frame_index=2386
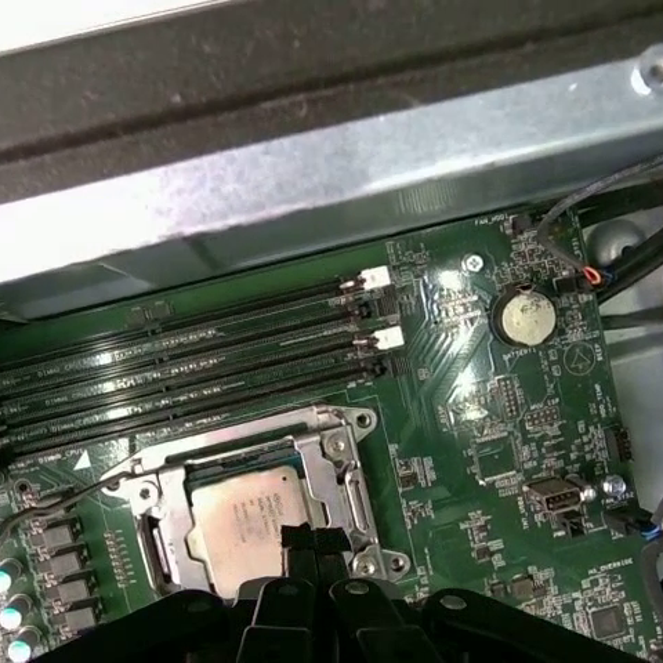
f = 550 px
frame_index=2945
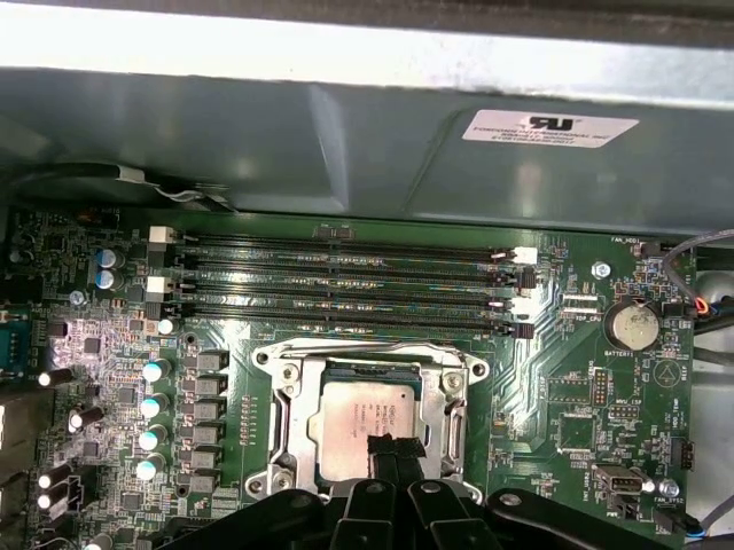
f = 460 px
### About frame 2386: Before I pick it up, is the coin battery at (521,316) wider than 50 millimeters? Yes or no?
no

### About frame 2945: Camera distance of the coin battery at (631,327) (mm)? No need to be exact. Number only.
195

